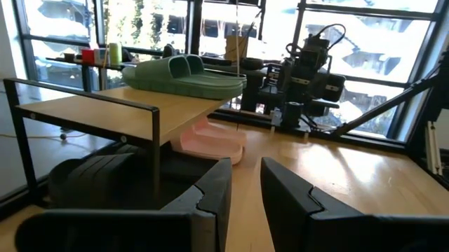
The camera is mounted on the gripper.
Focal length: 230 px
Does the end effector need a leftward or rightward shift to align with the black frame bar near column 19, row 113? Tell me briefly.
Left, I think.
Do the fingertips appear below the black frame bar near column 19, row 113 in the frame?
Yes.
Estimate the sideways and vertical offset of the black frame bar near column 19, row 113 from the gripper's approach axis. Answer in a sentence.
It's 10.5 in left and 0.8 in down.
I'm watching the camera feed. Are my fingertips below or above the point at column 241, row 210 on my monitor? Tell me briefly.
In the photo, the fingertips are above the point at column 241, row 210.
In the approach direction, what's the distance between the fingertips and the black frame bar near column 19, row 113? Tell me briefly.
About 6.7 in.
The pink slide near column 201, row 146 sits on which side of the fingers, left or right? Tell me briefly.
Easy: left.
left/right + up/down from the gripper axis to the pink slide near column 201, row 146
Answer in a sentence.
Move 2.7 in left and 6.4 in down.
